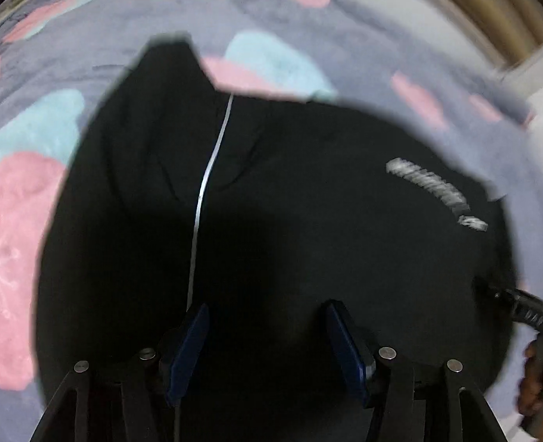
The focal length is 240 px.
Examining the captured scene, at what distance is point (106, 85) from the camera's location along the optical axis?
0.18 m

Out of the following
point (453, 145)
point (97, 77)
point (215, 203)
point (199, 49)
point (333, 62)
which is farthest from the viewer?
point (453, 145)

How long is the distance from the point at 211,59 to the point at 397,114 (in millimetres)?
281

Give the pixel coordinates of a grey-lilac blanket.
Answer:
(60,93)

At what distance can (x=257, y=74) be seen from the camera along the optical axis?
24.7 centimetres

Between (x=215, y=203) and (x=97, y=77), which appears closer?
(x=215, y=203)

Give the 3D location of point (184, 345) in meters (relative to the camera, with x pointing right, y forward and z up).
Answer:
(-0.035, 0.082, -0.049)

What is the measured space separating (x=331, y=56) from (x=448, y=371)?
1.352ft

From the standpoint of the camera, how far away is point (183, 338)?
85mm

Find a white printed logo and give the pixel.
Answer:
[435,191]

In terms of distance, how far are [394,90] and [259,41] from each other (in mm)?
245

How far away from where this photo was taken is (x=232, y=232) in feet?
0.43

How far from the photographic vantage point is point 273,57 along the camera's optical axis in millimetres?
266

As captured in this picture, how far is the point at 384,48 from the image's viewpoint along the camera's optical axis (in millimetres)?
427

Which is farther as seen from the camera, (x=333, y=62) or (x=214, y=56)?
(x=333, y=62)

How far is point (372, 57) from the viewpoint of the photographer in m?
0.37

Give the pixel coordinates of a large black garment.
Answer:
(294, 210)

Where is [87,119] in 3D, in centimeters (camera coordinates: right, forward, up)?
(-17.2, 16.4, 10.1)

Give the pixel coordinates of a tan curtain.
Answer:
(500,11)

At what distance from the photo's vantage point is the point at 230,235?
13.1 centimetres

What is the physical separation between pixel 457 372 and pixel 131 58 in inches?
14.49
